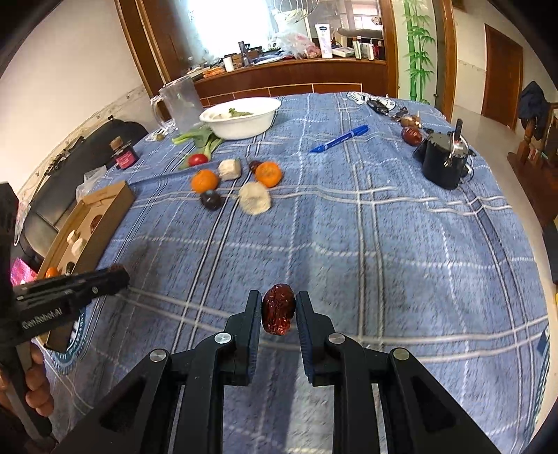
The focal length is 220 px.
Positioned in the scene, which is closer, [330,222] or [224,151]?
[330,222]

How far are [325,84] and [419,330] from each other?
2.948 feet

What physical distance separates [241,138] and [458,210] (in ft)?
1.146

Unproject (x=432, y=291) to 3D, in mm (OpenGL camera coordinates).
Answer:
(127, -41, -136)

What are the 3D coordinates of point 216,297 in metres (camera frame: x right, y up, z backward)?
(-0.051, -0.049, -0.176)

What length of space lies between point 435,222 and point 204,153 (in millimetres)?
354

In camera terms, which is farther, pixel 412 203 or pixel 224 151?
pixel 224 151

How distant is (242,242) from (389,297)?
14.2 centimetres

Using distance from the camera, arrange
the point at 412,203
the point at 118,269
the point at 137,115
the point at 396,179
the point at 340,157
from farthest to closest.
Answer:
the point at 137,115
the point at 340,157
the point at 396,179
the point at 412,203
the point at 118,269

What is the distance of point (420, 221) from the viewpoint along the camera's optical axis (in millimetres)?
177

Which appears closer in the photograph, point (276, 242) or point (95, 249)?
point (276, 242)

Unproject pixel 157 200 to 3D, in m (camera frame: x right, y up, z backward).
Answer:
(-0.185, 0.062, -0.294)

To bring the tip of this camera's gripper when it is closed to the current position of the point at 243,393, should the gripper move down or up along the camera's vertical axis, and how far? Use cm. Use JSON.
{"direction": "down", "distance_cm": 7.1}

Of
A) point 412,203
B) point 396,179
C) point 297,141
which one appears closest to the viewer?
point 412,203

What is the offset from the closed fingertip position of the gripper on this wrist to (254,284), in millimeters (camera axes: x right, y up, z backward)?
(-19, -1, -48)

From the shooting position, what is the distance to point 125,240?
0.255 meters

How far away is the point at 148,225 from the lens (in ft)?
0.852

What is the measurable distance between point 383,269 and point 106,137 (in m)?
1.525

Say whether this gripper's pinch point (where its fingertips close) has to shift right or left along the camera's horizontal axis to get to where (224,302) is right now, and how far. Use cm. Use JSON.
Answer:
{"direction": "left", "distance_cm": 4.5}

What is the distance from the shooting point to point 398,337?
4.90 inches

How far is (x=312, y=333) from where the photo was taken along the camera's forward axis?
0.082 m

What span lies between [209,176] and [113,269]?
6.51 inches

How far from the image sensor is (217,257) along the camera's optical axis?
204 millimetres

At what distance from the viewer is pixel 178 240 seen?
0.751 ft

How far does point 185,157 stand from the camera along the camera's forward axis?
14.47 inches

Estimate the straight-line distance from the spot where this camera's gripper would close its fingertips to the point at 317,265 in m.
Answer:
0.059

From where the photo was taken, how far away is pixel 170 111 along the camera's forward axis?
38.8 cm
